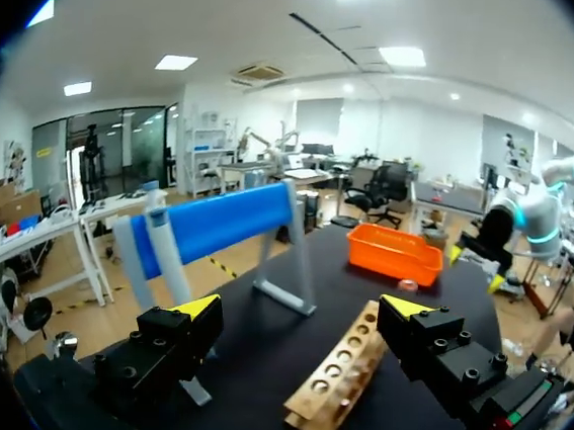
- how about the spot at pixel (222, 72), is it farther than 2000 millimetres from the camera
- Yes
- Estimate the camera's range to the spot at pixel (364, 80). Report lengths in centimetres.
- 337.7 centimetres
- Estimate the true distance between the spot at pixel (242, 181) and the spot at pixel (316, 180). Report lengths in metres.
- 1.381 metres
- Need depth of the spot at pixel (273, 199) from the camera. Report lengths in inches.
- 13.7 inches
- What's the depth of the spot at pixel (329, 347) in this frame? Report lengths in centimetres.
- 33.6 centimetres
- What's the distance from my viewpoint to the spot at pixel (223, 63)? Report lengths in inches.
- 117.5 inches
